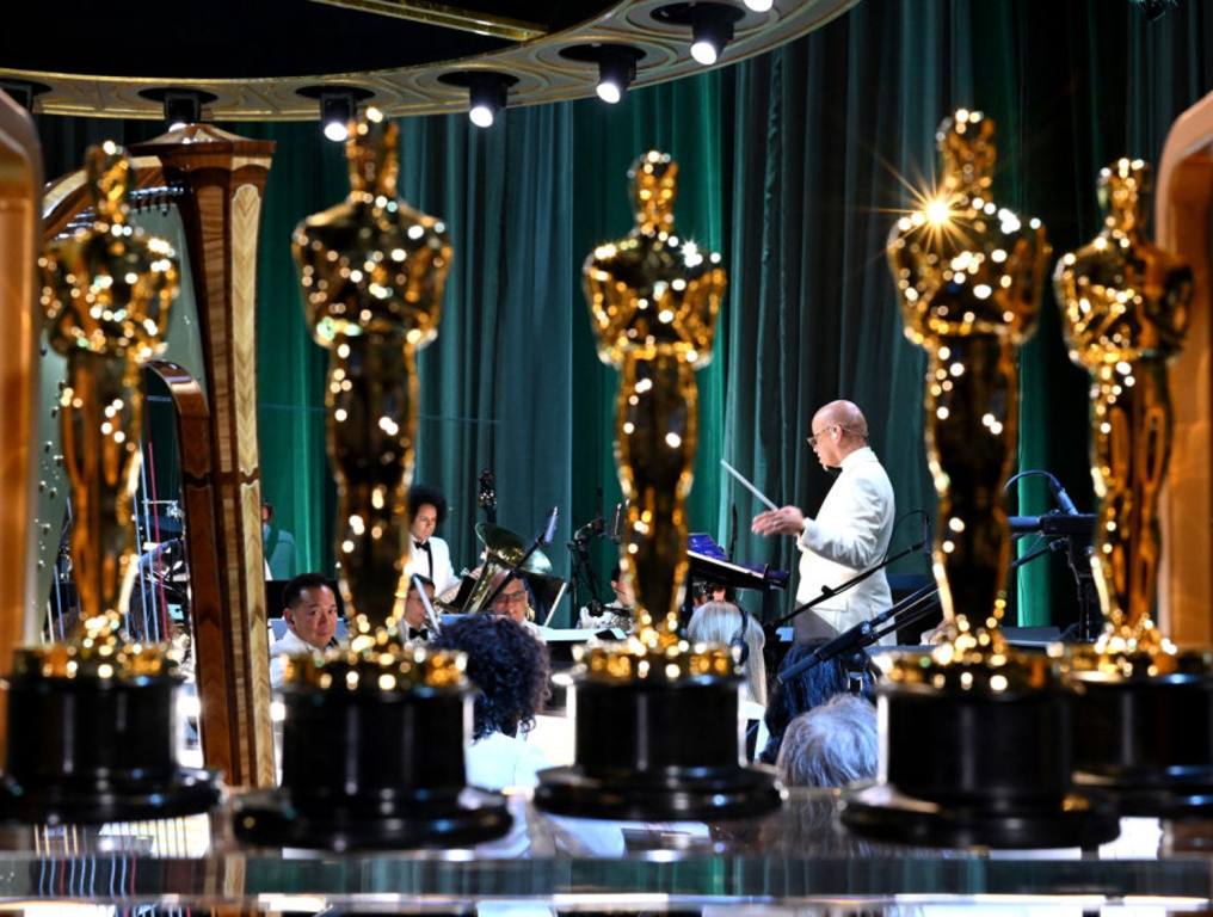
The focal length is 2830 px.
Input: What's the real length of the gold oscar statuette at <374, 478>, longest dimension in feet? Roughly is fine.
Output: 1
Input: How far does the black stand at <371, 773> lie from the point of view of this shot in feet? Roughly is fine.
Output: 4
